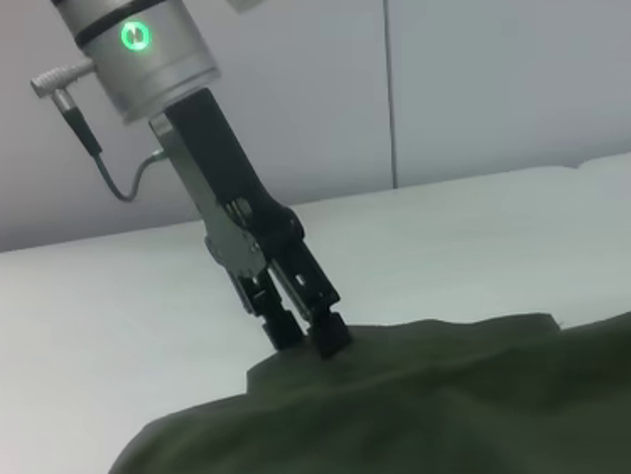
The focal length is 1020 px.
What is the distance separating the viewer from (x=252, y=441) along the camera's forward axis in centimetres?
49.4

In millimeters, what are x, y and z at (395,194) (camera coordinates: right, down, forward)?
(67, -36, 859)

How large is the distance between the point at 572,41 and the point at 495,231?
22.5 centimetres

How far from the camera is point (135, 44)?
0.500m

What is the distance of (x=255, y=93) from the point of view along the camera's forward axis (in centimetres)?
83.1

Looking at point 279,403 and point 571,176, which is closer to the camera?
point 279,403

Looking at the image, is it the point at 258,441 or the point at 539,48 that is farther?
the point at 539,48

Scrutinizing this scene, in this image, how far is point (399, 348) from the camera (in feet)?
1.880

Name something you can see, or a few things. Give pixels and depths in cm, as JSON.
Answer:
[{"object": "pale panelled wall", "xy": [582, 12], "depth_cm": 87.3}]

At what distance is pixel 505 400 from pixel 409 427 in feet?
0.175

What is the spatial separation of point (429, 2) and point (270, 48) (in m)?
0.135

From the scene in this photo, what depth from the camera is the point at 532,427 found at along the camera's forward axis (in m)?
0.483

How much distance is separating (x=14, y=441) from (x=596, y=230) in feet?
1.408

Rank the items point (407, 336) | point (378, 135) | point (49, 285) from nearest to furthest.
point (407, 336), point (49, 285), point (378, 135)

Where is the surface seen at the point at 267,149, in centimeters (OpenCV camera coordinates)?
(-3.9, -7.2, 84.9)

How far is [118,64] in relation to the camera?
0.503 m

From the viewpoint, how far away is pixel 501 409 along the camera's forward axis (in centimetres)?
50.1

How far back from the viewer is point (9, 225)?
2.716 ft
